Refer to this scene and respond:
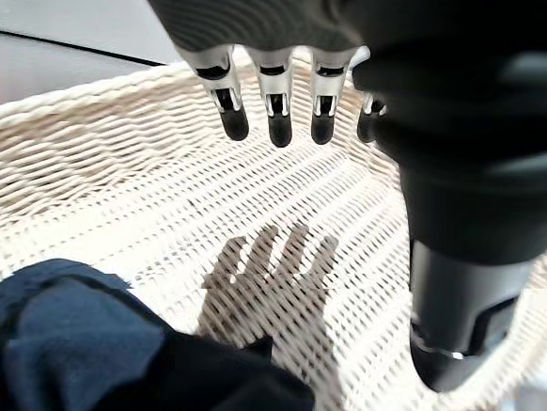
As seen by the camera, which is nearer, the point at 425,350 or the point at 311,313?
the point at 425,350

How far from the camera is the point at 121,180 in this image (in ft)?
0.790

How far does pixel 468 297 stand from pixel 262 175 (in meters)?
0.224

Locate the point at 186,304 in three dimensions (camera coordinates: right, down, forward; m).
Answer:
(-0.054, 0.061, 0.181)

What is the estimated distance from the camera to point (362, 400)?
15.4 cm

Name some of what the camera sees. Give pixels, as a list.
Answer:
- navy cloth (74,346)

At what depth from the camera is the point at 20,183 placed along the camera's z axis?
7.71 inches

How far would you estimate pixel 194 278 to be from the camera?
194mm

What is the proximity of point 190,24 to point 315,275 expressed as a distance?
6.66 inches

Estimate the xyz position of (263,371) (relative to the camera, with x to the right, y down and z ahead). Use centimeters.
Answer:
(-0.3, 5.0, 8.6)

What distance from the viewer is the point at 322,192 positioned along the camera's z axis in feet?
0.881

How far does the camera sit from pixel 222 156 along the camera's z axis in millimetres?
281

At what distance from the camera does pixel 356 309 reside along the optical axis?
192mm

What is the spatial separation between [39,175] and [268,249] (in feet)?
0.519

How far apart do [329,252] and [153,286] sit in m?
0.125

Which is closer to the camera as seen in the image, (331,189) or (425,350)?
(425,350)

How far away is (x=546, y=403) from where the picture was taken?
14.4 cm

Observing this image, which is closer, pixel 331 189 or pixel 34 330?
pixel 34 330
